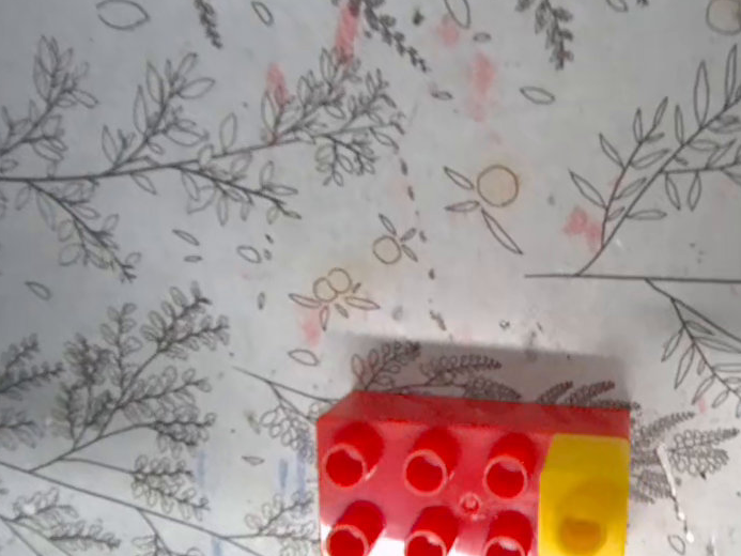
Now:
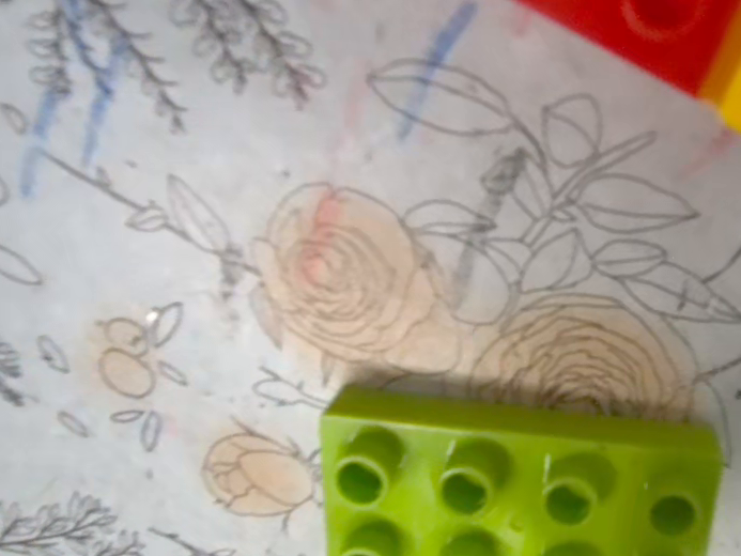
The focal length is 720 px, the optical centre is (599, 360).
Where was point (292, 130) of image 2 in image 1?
out of view
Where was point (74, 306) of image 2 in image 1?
out of view
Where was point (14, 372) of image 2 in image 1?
out of view
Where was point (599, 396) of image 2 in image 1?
out of view
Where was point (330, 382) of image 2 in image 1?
out of view
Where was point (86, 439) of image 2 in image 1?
out of view
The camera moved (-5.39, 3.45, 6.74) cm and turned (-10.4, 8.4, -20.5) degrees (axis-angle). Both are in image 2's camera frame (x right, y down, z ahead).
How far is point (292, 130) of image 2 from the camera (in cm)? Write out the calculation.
Match in image 1: out of view, so can't triangulate
Depth by eye ≈ 10.5 cm
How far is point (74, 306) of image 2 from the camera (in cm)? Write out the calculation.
Match in image 1: out of view, so can't triangulate
Depth by eye ≈ 11.6 cm
